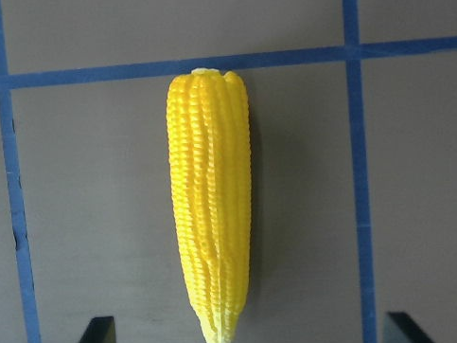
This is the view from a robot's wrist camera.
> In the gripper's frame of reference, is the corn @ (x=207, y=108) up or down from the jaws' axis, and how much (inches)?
Up 3.2 inches.
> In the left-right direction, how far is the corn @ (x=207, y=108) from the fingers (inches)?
Left 0.6 inches.
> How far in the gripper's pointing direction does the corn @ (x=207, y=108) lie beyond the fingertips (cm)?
10.7 centimeters.
